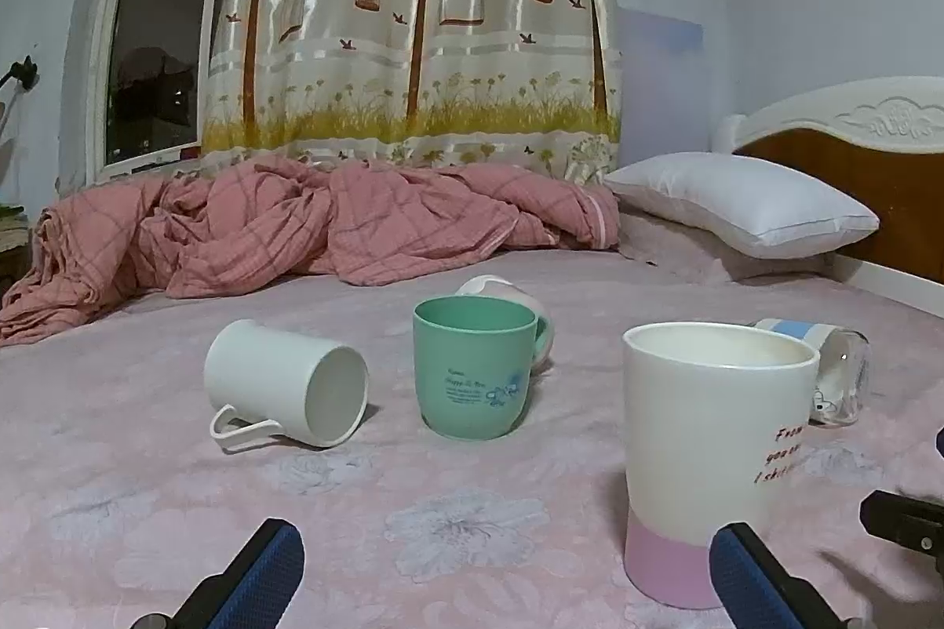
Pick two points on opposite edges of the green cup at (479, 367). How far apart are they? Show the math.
True size ≈ 8.0 cm
Opposite edges: (415, 367), (530, 367)
Size in the image = 530 - 415 = 115 px
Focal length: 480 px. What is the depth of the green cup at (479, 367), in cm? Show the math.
Depth = focal length · true size / size in the image = 480 · 8.0 / 115 = 33.4 cm
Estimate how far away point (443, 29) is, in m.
1.045
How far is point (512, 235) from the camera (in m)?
1.101
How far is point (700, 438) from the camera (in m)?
0.148
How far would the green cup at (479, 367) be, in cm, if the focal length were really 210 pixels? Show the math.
Depth = focal length · true size / size in the image = 210 · 8.0 / 115 = 14.6 cm
